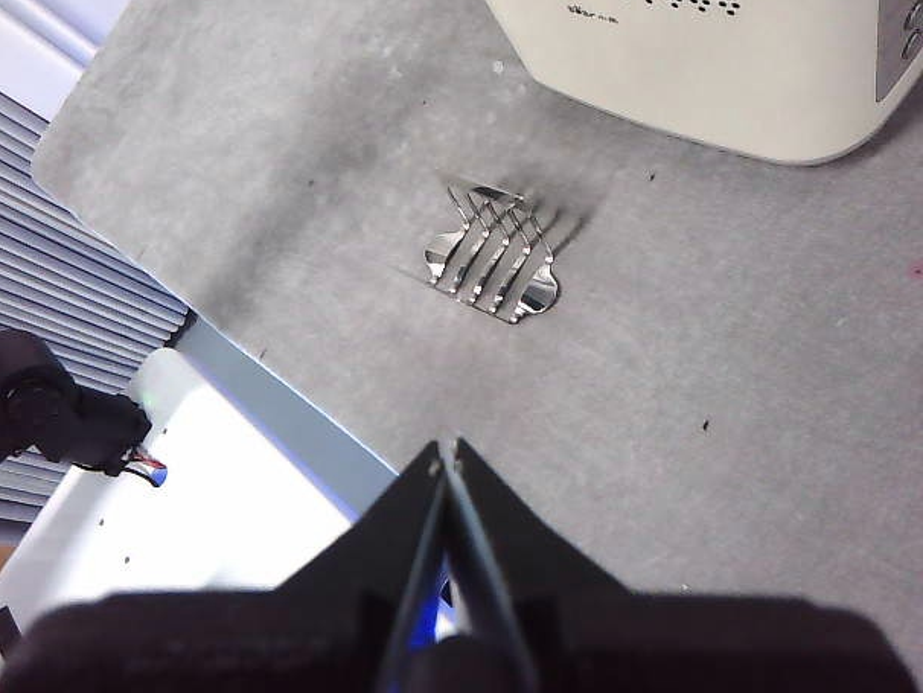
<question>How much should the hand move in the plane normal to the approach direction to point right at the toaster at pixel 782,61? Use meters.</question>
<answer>The gripper should go 0.151 m right and 0.070 m up.</answer>
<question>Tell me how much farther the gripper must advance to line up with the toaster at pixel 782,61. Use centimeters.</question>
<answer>That'd be 23.1 cm.</answer>
